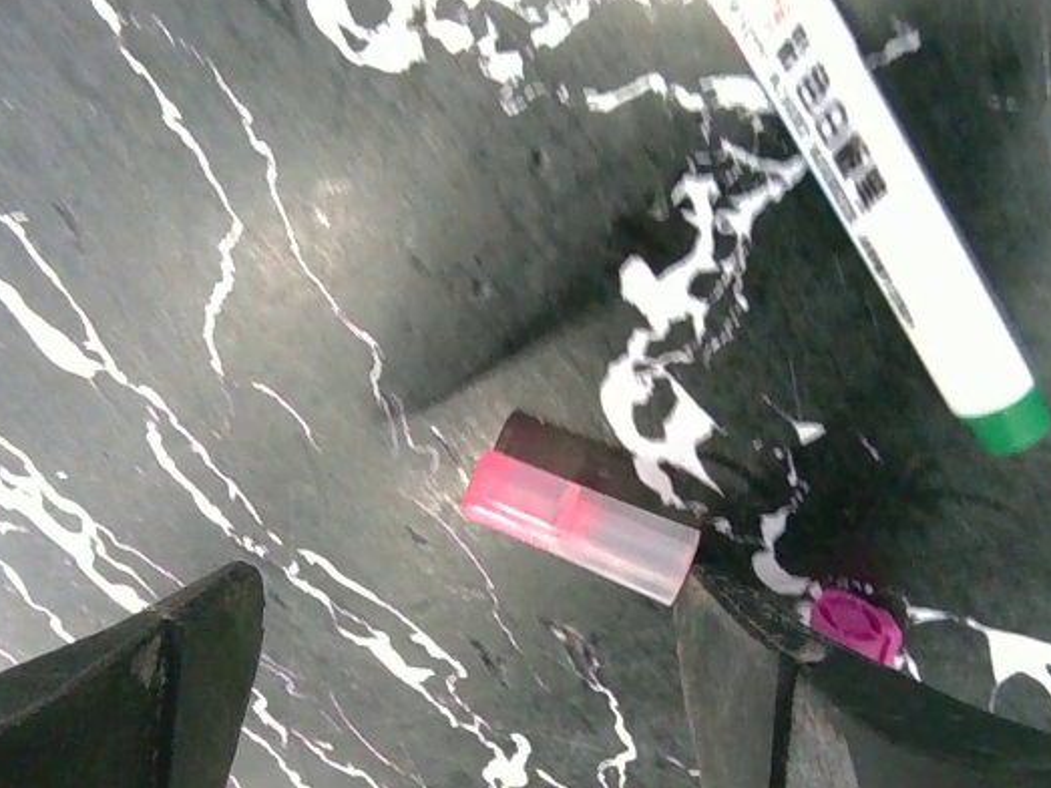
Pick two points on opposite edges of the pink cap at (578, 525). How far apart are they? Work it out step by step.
Actual span ≈ 1.2 cm
Edge pixels: (565, 557), (594, 490)
Apparent span = √((594 - 565)² + (557 - 490)²) = 73 px
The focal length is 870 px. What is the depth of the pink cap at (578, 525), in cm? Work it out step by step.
Depth = focal length · actual span / apparent span = 870 · 1.2 / 73 = 14.3 cm
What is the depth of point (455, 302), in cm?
13.7
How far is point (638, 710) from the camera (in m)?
0.178
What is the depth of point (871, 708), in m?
0.082
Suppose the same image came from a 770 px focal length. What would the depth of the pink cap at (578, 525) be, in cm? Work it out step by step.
Depth = focal length · actual span / apparent span = 770 · 1.2 / 73 = 12.7 cm
